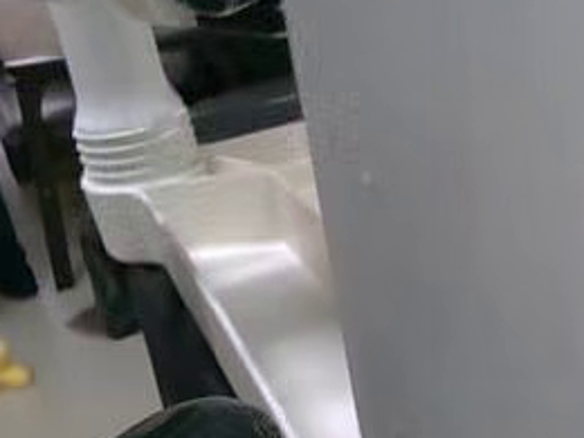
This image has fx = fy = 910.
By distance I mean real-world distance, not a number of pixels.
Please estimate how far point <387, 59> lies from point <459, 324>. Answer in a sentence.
Taking depth into account, point <387, 59> and point <459, 324> are 23 millimeters apart.
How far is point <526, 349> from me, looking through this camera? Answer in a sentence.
Point <526, 349> lies at roughly 75 millimeters from the camera.
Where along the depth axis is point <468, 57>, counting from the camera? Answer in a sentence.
The image puts point <468, 57> at a depth of 70 millimeters.
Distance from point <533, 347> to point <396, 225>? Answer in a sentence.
A straight line from point <396, 225> to point <533, 347> would be 16 millimeters long.
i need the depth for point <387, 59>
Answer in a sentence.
From where the picture was taken, point <387, 59> is about 72 millimeters away.
